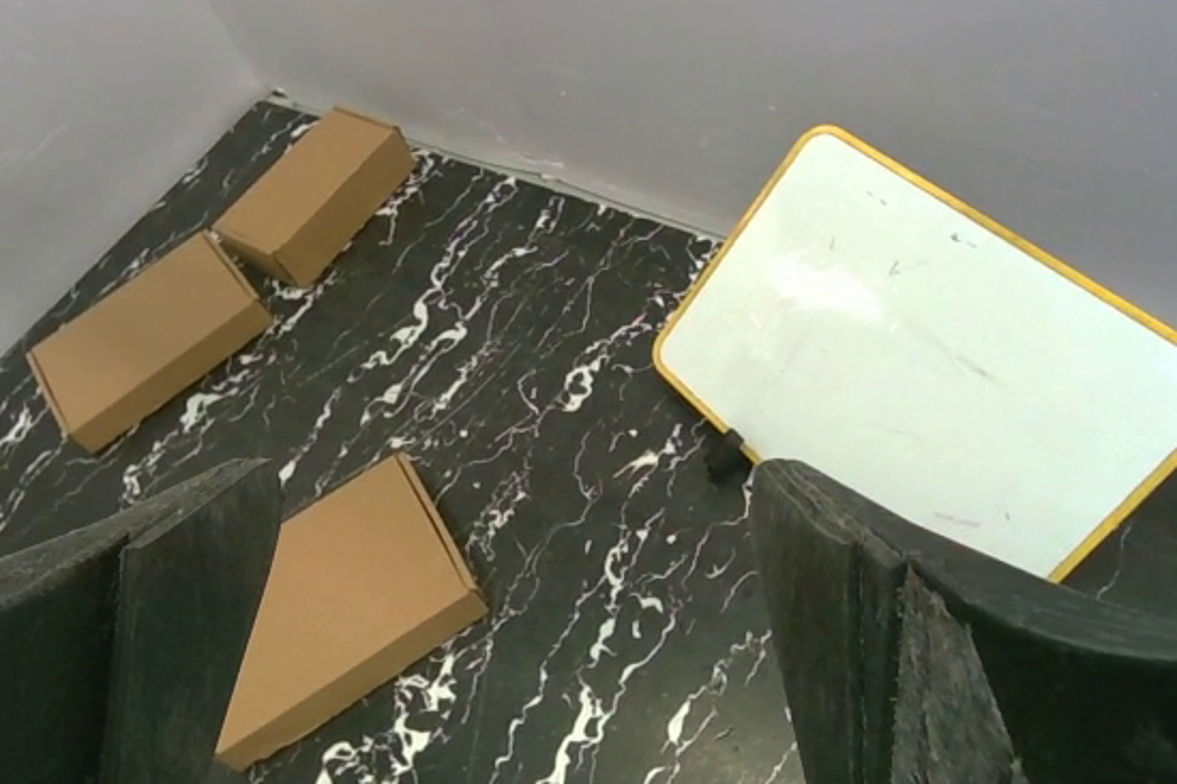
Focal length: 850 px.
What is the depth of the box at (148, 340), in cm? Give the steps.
Physical span ≈ 20.2 cm
Edges: (52, 407), (241, 277)
Span in pixels = √((241 − 52)² + (407 − 277)²) = 229 px
Depth = focal length × physical span / span in pixels = 850 × 20.2 / 229 = 75.0 cm
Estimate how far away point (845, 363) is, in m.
0.548
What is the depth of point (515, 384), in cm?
69.2
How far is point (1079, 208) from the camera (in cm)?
55.3
